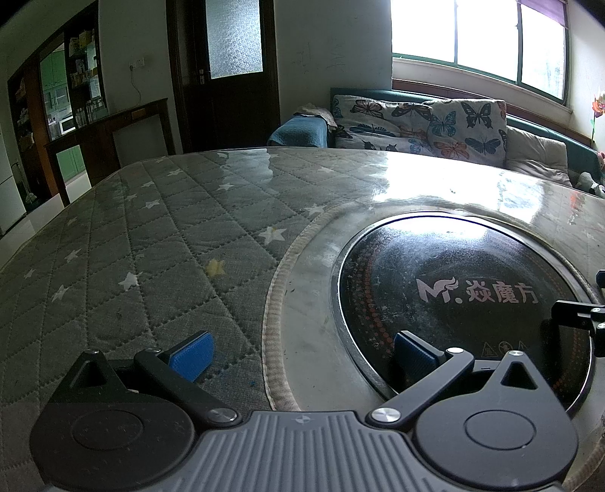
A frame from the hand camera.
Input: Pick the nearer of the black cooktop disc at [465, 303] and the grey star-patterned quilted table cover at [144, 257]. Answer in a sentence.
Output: Looking at the black cooktop disc at [465, 303] and the grey star-patterned quilted table cover at [144, 257], the camera sits closer to the black cooktop disc.
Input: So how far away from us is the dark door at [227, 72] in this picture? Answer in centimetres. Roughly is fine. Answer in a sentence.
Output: The estimated depth of the dark door at [227, 72] from the camera is 195 cm.
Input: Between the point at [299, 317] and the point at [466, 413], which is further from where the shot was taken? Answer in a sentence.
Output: Of the point at [466, 413] and the point at [299, 317], the one sitting further away is the point at [299, 317].
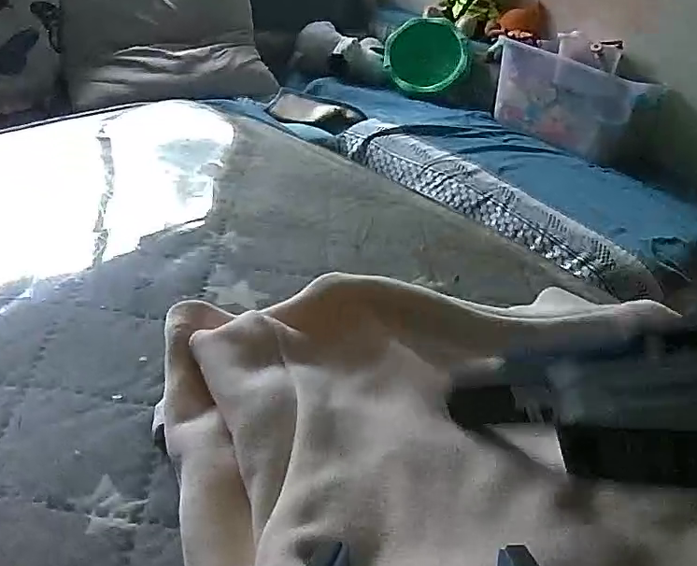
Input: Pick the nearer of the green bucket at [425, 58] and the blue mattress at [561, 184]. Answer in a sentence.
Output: Looking at the green bucket at [425, 58] and the blue mattress at [561, 184], the camera sits closer to the blue mattress.
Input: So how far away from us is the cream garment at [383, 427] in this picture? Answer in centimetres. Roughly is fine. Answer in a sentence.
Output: The estimated depth of the cream garment at [383, 427] from the camera is 22 cm.
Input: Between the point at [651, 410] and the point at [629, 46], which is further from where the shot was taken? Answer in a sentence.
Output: Of the point at [629, 46] and the point at [651, 410], the one sitting further away is the point at [629, 46].
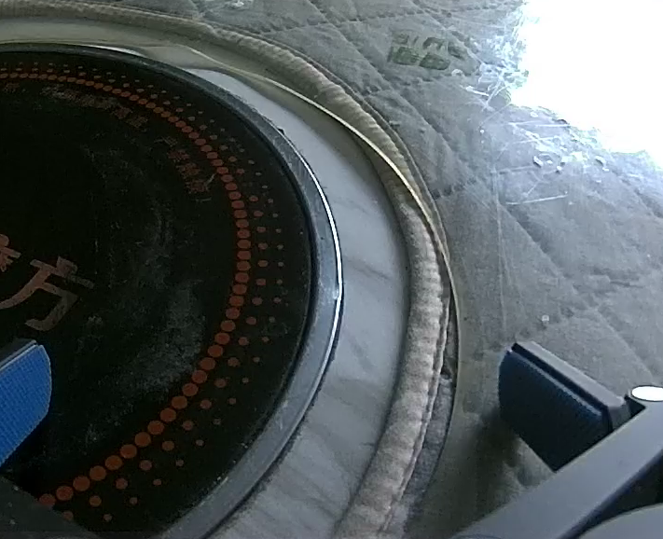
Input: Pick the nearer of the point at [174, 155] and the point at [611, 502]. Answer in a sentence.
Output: Looking at the point at [174, 155] and the point at [611, 502], the camera sits closer to the point at [611, 502].
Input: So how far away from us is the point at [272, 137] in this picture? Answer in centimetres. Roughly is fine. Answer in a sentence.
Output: The estimated depth of the point at [272, 137] from the camera is 25 cm.
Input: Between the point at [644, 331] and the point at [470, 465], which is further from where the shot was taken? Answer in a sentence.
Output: Of the point at [470, 465] and the point at [644, 331], the one sitting further away is the point at [644, 331].
